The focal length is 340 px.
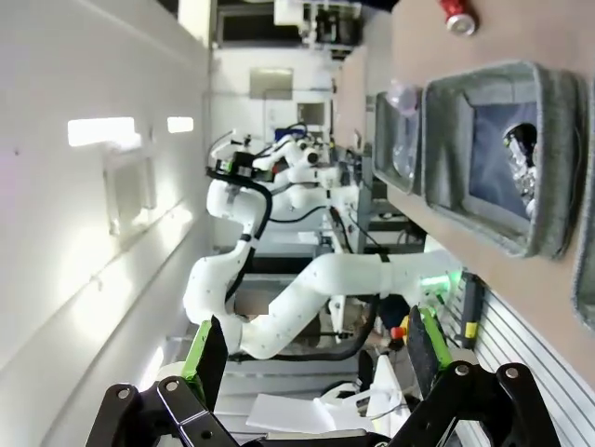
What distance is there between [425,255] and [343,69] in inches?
61.52

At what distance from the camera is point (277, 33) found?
514.1 cm

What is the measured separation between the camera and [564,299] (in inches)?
12.20

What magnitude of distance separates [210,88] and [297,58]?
155.1 centimetres

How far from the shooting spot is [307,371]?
3609 millimetres

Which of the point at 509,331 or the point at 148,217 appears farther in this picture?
the point at 148,217

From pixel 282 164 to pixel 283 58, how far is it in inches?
162.06

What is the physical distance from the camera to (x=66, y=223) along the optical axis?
1.91 m

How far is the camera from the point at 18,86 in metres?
1.33

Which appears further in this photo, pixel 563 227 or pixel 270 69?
pixel 270 69

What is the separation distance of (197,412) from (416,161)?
0.63m

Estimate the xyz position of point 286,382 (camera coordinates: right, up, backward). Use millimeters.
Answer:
(-91, -1637, -3459)

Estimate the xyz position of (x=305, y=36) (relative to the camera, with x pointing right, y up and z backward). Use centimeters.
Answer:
(14.8, 282.9, -447.0)

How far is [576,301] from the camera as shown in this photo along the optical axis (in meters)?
0.22

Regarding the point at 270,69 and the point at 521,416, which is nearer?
the point at 521,416

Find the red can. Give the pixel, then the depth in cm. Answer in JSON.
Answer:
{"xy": [457, 14], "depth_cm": 43.9}

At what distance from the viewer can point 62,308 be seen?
1.83 m

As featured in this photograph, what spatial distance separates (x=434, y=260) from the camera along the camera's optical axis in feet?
2.94
